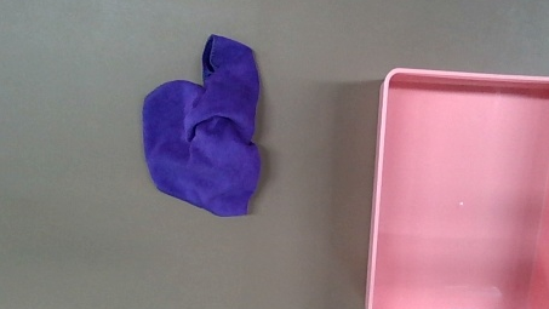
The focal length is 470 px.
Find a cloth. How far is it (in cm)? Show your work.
Position in the image: (202, 160)
Edges: (143, 127), (254, 125)
Size in the image = sqrt((254 - 143)^2 + (127 - 125)^2) = 111 px
True size ≈ 13.6 cm
Distance = focal length * true size / size in the image = 470 * 13.6 / 111 = 57.6 cm
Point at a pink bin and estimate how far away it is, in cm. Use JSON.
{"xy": [489, 177], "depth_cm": 58.7}
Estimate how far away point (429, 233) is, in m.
0.602
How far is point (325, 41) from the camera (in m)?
0.546
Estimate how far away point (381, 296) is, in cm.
62.3
